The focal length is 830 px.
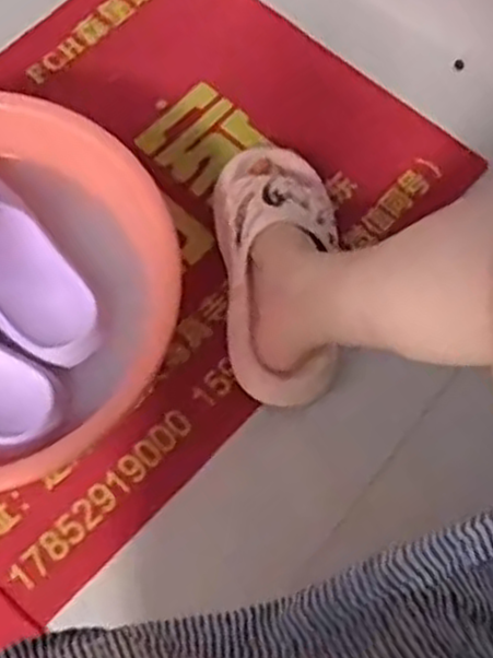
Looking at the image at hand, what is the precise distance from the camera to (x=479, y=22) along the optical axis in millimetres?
940

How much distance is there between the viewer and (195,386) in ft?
2.61

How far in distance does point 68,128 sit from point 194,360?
24.8cm

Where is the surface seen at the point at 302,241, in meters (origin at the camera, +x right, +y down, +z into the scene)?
(0.050, -0.080, 0.766)

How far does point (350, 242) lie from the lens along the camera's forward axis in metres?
0.88

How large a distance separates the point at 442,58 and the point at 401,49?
0.05 m

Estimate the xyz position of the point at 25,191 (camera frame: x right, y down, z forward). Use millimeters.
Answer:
(-212, -131, 781)

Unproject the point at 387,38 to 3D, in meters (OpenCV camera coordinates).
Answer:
(0.165, -0.344, 1.012)

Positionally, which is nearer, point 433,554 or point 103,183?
point 433,554

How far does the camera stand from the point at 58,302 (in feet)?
2.37

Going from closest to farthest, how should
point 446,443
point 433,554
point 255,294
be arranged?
point 433,554
point 446,443
point 255,294

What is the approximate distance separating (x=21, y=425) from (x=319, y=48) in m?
0.58

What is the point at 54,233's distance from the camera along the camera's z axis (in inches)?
30.50

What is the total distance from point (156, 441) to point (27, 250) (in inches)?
8.42

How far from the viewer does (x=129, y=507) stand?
757 millimetres

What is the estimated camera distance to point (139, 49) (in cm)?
96.2

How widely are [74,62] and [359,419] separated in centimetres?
52.4

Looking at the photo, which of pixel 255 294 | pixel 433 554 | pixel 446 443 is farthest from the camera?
pixel 255 294

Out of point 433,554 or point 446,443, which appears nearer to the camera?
point 433,554

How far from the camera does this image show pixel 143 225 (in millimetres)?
741

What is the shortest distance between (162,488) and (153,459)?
0.03m

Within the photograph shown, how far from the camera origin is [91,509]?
29.47 inches
